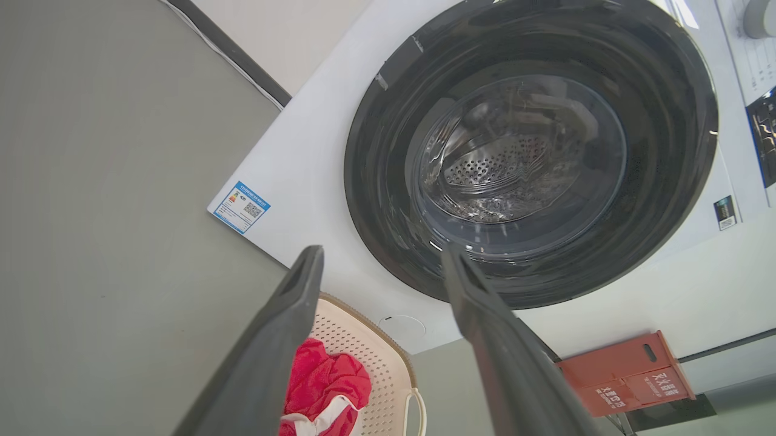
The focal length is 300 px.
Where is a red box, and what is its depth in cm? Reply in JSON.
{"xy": [625, 379], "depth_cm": 98.4}
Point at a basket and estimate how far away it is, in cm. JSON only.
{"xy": [364, 350], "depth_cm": 56.5}
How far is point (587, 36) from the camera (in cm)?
29.6
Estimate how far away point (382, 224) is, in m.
0.475
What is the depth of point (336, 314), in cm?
51.9
